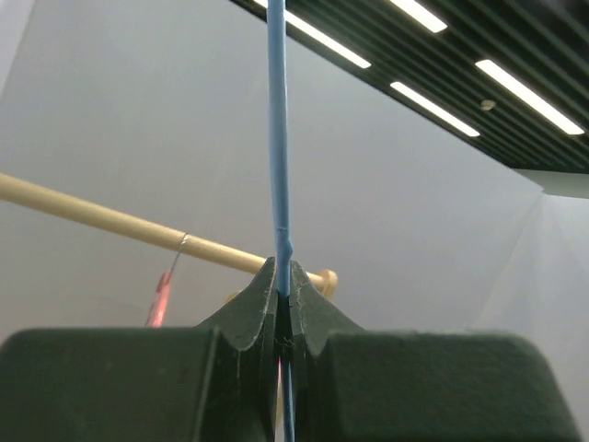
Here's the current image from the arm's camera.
Is it the spot at pixel (197, 425) or the spot at pixel (50, 265) that's closer to the camera?
=> spot at pixel (197, 425)
Which is further off, the spot at pixel (261, 26) or the spot at pixel (526, 64)?
=> spot at pixel (526, 64)
which is nearer, the spot at pixel (382, 73) or the spot at pixel (58, 151)
=> spot at pixel (58, 151)
